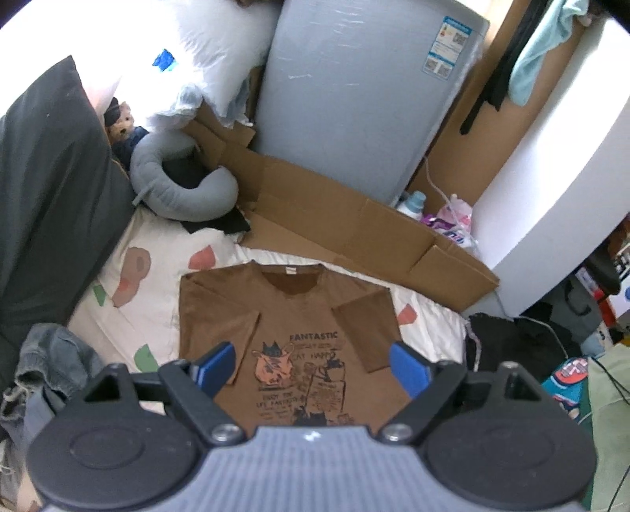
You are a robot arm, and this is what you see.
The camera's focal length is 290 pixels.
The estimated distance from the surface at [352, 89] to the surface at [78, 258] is 26 inches.
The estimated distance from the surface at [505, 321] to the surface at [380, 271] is 16 inches.
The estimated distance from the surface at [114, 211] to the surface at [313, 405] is 23 inches.
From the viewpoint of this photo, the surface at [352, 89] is 20 inches away.
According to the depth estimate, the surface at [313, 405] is 21 inches from the camera.
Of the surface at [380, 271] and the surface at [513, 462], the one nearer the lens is the surface at [513, 462].
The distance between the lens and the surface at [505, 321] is 28 inches.
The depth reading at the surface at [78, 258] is 18 inches.
